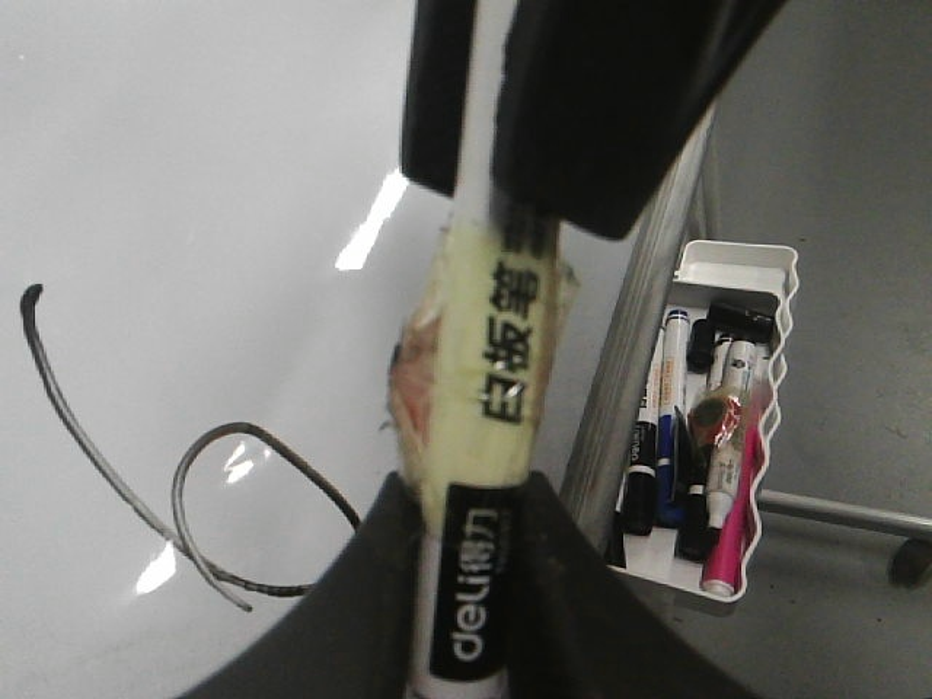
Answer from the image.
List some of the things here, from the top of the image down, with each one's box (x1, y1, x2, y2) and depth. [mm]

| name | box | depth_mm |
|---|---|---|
| blue marker | [655, 309, 690, 527] | 468 |
| black marker | [706, 333, 734, 392] | 432 |
| black marker | [677, 396, 727, 562] | 375 |
| pink marker | [700, 424, 763, 597] | 357 |

